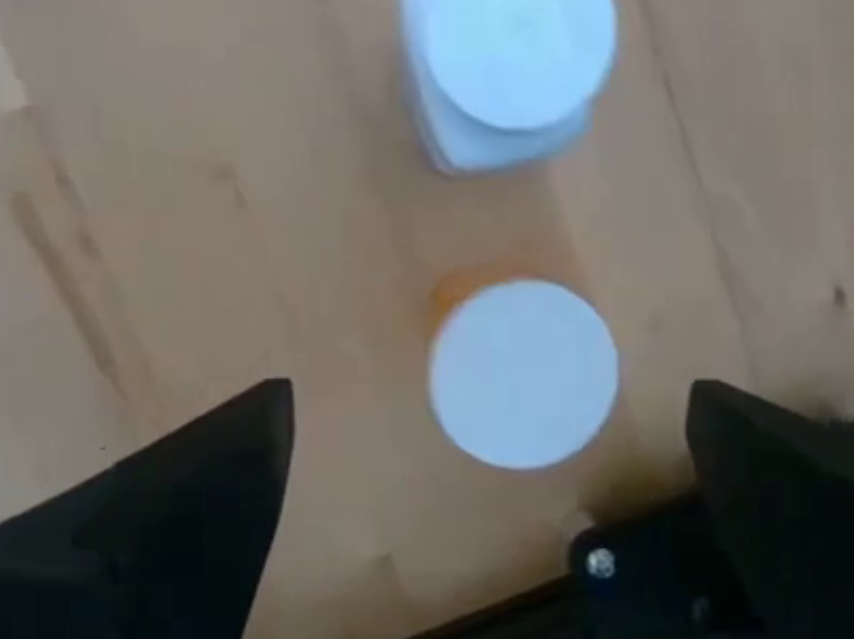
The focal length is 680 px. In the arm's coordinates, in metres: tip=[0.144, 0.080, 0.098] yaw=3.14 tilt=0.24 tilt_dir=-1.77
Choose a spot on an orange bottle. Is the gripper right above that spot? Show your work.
Orange bottle: at (524, 373)
Going straight down, the gripper lands at: (477, 340)
Gap right in the picture ~ 0.011 m
Gap up in the picture ~ -0.008 m
Picture right, in the arm's axes = (cos(yaw), sin(yaw)) = (cos(3.14), sin(3.14)) = (-1.000, 0.002)
Picture up, in the arm's axes = (-sin(yaw), cos(yaw)) = (-0.002, -1.000)
Move = gap right * picture right + gap up * picture up = 0.011 * (-1.000, 0.002) + (-0.008) * (-0.002, -1.000) = (-0.011, 0.008) m
Target = tip + move = (0.144, 0.080) + (-0.011, 0.008) = (0.133, 0.088) m
Distance to move = sqrt((-0.011)**2 + 0.008**2) = 0.014 m
Lined up (within 0.02 m)? 0.014 < 0.02, so yes
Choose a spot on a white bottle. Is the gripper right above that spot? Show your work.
White bottle: at (507, 40)
Going straight down, the gripper lands at: (477, 340)
Gap right in the picture ~ 0.003 m
Gap up in the picture ~ 0.062 m
Picture right, in the arm's axes = (cos(yaw), sin(yaw)) = (cos(3.14), sin(3.14)) = (-1.000, 0.002)
Picture up, in the arm's axes = (-sin(yaw), cos(yaw)) = (-0.002, -1.000)
Move = gap right * picture right + gap up * picture up = 0.003 * (-1.000, 0.002) + 0.062 * (-0.002, -1.000) = (-0.003, -0.062) m
Target = tip + move = (0.144, 0.080) + (-0.003, -0.062) = (0.141, 0.018) m
Distance to move = sqrt((-0.003)**2 + (-0.062)**2) = 0.062 m
Lined up (within 0.02 m)? 0.062 >= 0.02, so no
